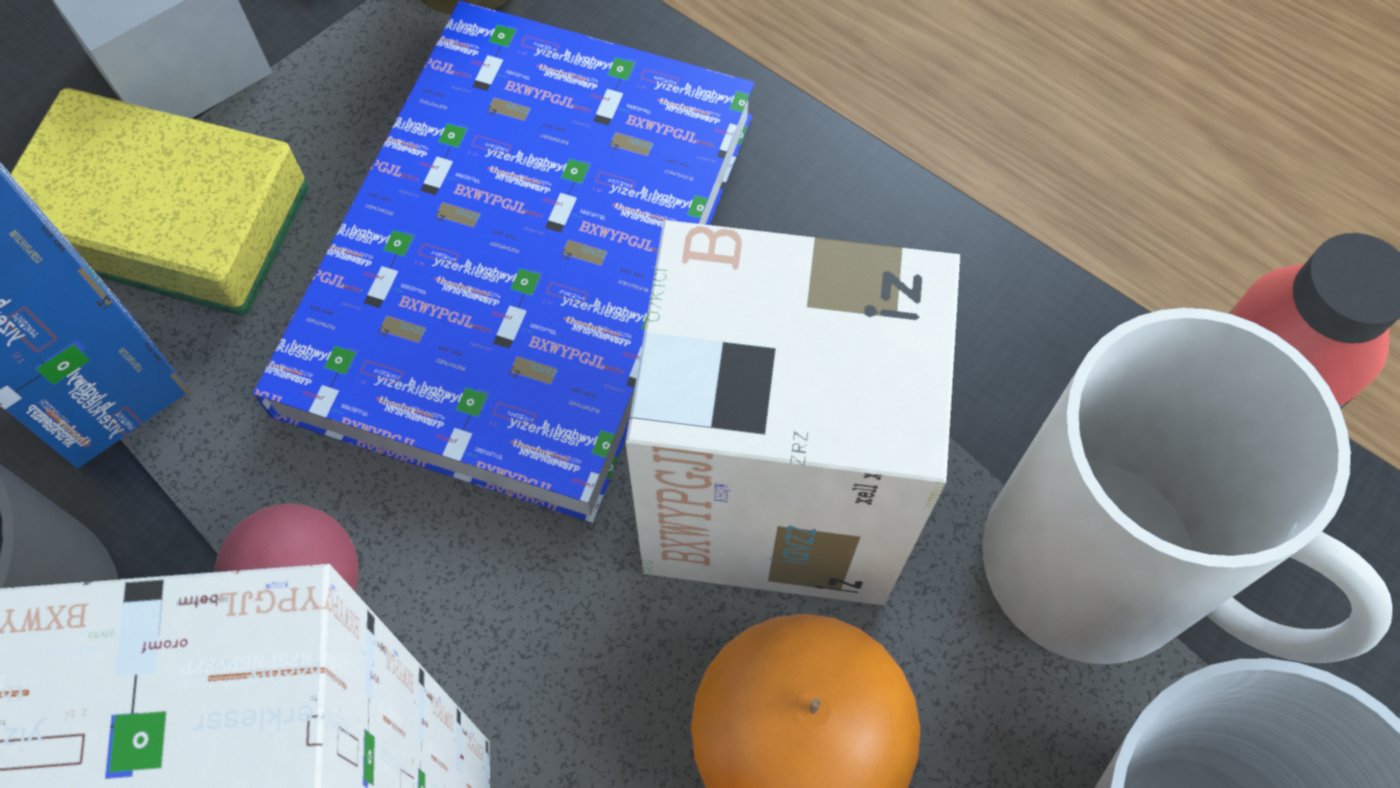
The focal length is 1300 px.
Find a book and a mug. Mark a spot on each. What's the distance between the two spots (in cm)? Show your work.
Book: at (508, 259), depth ≈ 47.5 cm
Mug: at (1192, 477), depth ≈ 43.5 cm
Offset in the image plane ≈ 24.7 cm
Depth offset = 47.5 − 43.5 = 4.0 cm
Distance = √(offset in the image plane² + depth offset²) = √(24.7² + 4.0²) = 25.0 cm
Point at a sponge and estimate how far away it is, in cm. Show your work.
Position in the image: (163, 198)
Opposite edges: (17, 163), (285, 235)
Span in the image = √((285 − 17)² + (235 − 163)²) = 278 px
Physical span ≈ 10.0 cm
Depth = focal length × physical span ÷ span in the image = 1300 × 10.0 ÷ 278 = 46.8 cm
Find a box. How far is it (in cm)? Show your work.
Position in the image: (790, 409)
Opposite edges: (634, 396), (948, 433)
Span in the image = √((948 − 634)² + (433 − 396)²) = 316 px
Physical span ≈ 8.3 cm
Depth = focal length × physical span ÷ span in the image = 1300 × 8.3 ÷ 316 = 34.1 cm
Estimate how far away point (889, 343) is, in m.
0.349
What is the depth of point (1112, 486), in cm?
45.9
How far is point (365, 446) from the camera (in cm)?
46.8
